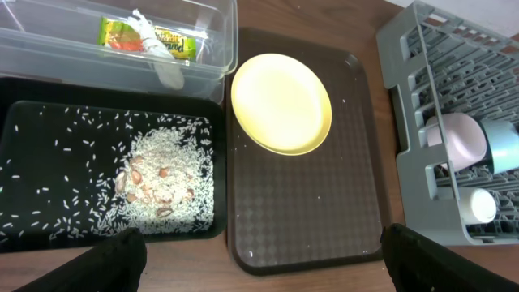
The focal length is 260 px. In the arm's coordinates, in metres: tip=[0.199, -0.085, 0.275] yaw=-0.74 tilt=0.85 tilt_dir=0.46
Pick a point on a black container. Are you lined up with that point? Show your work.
Black container: pixel (20, 90)
Spot straight below the gripper: (176, 234)
Error right in the picture ≈ -0.196 m
Error up in the picture ≈ 0.158 m
Picture right, in the arm's axes = (cos(yaw), sin(yaw)) = (cos(-0.74), sin(-0.74)) = (0.738, -0.674)
Picture up, in the arm's axes = (-sin(yaw), cos(yaw)) = (0.674, 0.738)
Move = error right * picture right + error up * picture up = -0.196 * (0.738, -0.674) + 0.158 * (0.674, 0.738) = (-0.038, 0.249) m
Goal = tip + move = (0.199, -0.085) + (-0.038, 0.249) = (0.161, 0.164) m
Distance to move = sqrt((-0.038)^2 + 0.249^2) = 0.252 m
Lined up (within 0.02 m)? 0.252 >= 0.02, so no
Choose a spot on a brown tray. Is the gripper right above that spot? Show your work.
Brown tray: pixel (309, 211)
Spot straight below the gripper: (176, 234)
Error right in the picture ≈ 0.201 m
Error up in the picture ≈ 0.038 m
Picture right, in the arm's axes = (cos(yaw), sin(yaw)) = (cos(-0.74), sin(-0.74)) = (0.738, -0.674)
Picture up, in the arm's axes = (-sin(yaw), cos(yaw)) = (0.674, 0.738)
Move = error right * picture right + error up * picture up = 0.201 * (0.738, -0.674) + 0.038 * (0.674, 0.738) = (0.174, -0.107) m
Goal = tip + move = (0.199, -0.085) + (0.174, -0.107) = (0.373, -0.192) m
Distance to move = sqrt(0.174^2 + (-0.107)^2) = 0.204 m
Lined up (within 0.02 m)? 0.204 >= 0.02, so no
